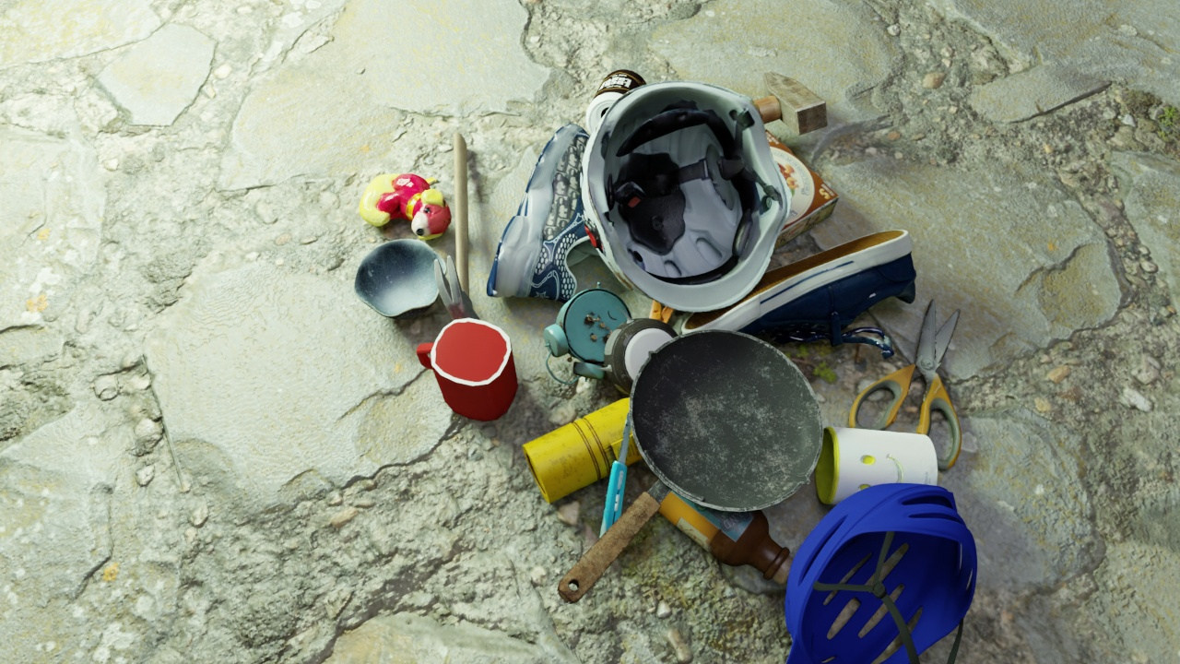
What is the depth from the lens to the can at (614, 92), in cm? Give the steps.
Edge pixels: (584, 128), (639, 75)
True size across the view ~ 10.2 cm
Size in pixels = sqrt((639 - 584)**2 + (128 - 75)**2) = 76 px
Focal length ~ 850 px
Distance = focal length * true size / size in pixels = 850 * 10.2 / 76 = 114.1 cm
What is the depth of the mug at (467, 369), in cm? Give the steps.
Edge pixels: (448, 323), (505, 413)
True size across the view ~ 12.0 cm
Size in pixels = sqrt((505 - 448)**2 + (413 - 323)**2) = 107 px
Distance = focal length * true size / size in pixels = 850 * 12.0 / 107 = 95.3 cm
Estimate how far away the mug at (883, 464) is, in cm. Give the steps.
Edge pixels: (815, 468), (938, 468)
True size across the view ~ 13.1 cm
Size in pixels = 938 - 815 = 123 px
Distance = focal length * true size / size in pixels = 850 * 13.1 / 123 = 90.5 cm
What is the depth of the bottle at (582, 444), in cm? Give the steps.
Edge pixels: (525, 456), (629, 408)
True size across the view ~ 12.5 cm
Size in pixels = sqrt((629 - 525)**2 + (456 - 408)**2) = 115 px
Distance = focal length * true size / size in pixels = 850 * 12.5 / 115 = 92.4 cm
